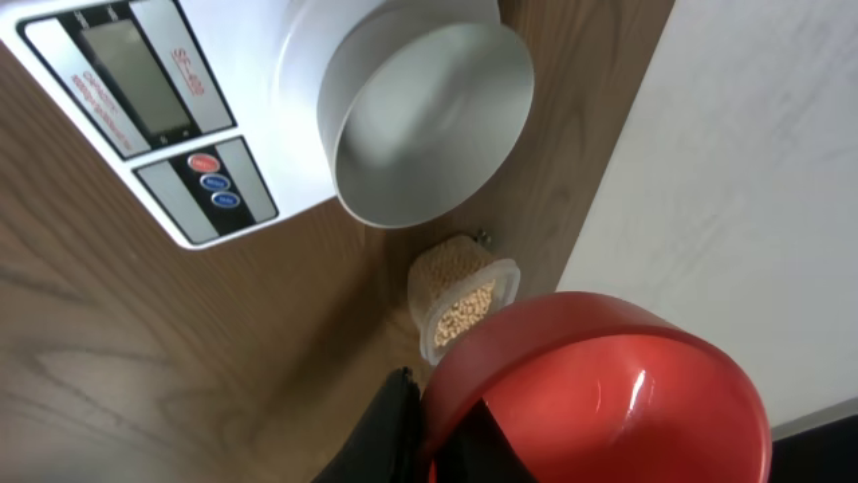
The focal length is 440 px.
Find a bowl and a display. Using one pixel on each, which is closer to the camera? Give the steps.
Bowl: pixel (624, 404), depth ≈ 10.0 cm
Display: pixel (114, 39), depth ≈ 17.2 cm
Comparison: 10.0 < 17.2
Closer to the camera: bowl
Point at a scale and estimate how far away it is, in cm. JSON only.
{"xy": [182, 79], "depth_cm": 19.5}
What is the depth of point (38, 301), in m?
0.251
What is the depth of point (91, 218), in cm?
23.5
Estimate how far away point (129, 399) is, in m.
0.358
